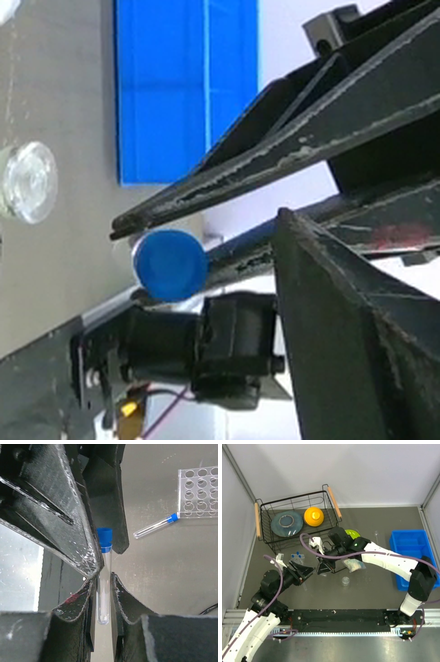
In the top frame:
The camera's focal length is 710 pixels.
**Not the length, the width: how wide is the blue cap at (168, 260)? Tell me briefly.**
roughly 0.017 metres

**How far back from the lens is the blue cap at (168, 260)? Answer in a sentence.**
I'd say 0.161 metres.

